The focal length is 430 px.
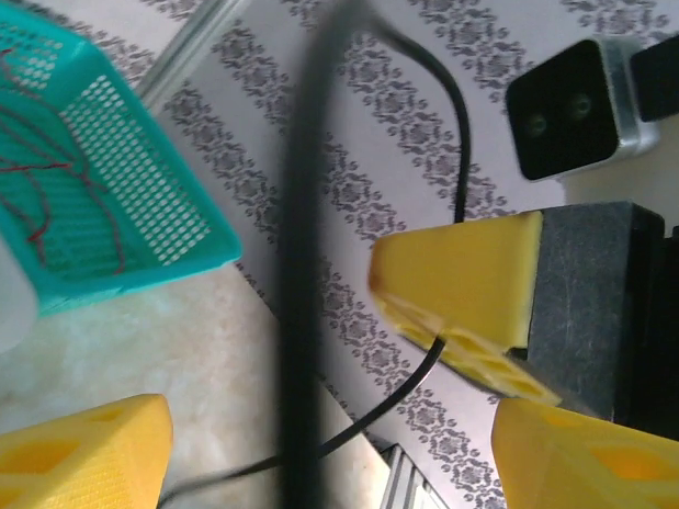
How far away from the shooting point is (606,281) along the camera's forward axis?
108mm

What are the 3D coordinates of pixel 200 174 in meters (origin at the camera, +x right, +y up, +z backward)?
(-0.244, 0.139, -0.751)

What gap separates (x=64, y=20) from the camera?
0.538m

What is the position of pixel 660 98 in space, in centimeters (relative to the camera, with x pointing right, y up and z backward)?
(10.0, 4.9, -13.6)

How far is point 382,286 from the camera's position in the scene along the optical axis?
11.0 centimetres

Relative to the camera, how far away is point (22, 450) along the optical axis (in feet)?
0.226

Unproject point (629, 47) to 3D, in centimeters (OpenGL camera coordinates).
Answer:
(9.4, 6.7, -14.2)

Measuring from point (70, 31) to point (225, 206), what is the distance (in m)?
0.327

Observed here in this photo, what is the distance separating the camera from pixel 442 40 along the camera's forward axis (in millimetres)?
606

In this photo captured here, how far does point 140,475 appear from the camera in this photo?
0.080 metres

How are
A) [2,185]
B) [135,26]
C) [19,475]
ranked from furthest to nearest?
[135,26] > [2,185] > [19,475]

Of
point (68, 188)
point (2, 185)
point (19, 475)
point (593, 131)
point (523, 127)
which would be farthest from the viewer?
point (68, 188)

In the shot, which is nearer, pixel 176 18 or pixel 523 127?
pixel 523 127

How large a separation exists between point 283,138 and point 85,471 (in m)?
0.674

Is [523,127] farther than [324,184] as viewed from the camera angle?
No

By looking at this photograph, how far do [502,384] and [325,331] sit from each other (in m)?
0.617

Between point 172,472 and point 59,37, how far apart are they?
0.503 metres

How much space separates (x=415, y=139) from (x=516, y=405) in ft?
1.945

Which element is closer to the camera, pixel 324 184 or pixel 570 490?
pixel 570 490

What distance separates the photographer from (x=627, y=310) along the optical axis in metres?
0.113

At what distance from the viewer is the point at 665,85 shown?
5.34 inches

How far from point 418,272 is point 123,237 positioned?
0.492 m

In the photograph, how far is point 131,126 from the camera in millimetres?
531
